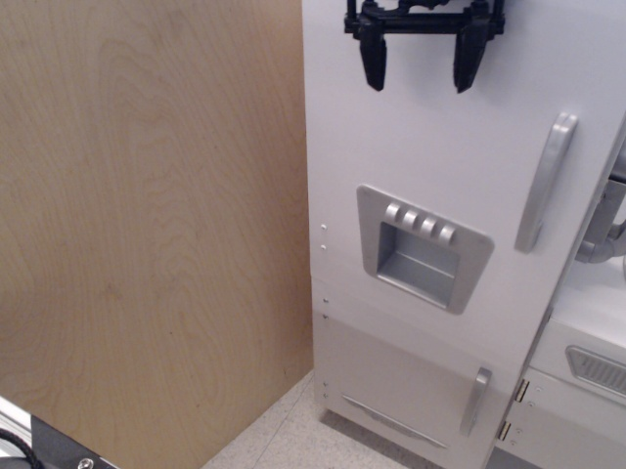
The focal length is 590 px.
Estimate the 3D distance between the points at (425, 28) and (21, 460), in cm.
32.8
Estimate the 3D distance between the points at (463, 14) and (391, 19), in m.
0.045
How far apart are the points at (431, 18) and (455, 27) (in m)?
0.016
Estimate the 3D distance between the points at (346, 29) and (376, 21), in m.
0.022
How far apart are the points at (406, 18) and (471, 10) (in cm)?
4.0
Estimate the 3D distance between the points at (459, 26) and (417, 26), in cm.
2.6
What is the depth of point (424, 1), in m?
0.359
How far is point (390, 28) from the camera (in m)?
0.383
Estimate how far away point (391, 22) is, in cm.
38.1
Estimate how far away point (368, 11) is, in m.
0.377
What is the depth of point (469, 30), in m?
0.367
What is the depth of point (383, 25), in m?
0.383
